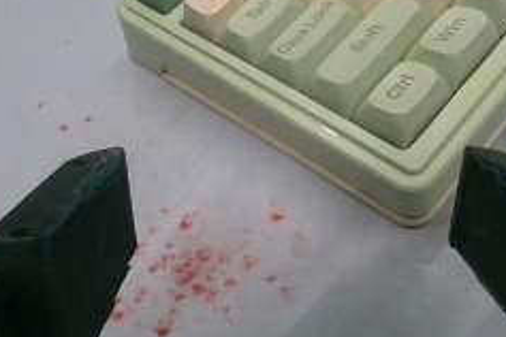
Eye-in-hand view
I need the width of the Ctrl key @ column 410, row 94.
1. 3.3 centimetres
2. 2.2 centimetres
2. 2.2 centimetres
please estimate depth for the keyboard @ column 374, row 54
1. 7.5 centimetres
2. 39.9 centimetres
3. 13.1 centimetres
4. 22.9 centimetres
3. 13.1 centimetres
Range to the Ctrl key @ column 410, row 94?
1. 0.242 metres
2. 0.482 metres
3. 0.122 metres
3. 0.122 metres
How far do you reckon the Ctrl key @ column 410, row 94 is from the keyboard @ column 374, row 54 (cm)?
1.8 centimetres
